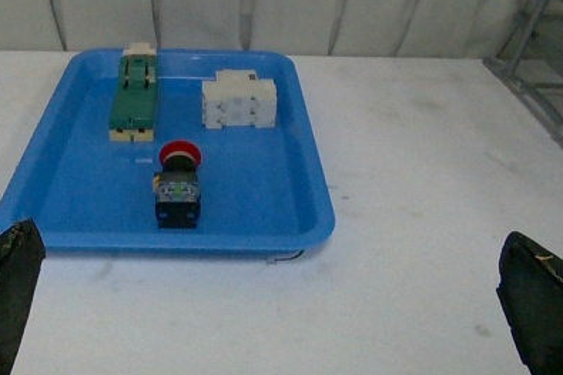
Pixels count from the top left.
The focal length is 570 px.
The horizontal direction the blue tray at column 81, row 184 must move in the image to reach the white component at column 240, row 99 is right.
In image terms, the vertical direction the white component must move to reach the blue tray at column 81, row 184 is down.
